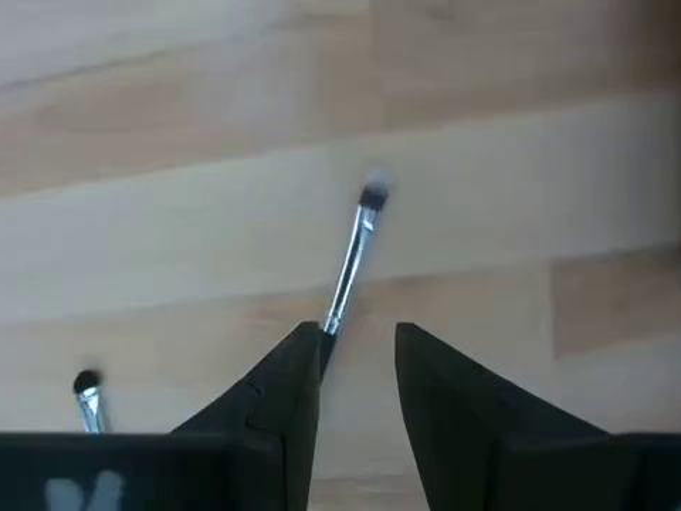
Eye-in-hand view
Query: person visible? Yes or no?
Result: no
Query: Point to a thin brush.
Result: 352,263
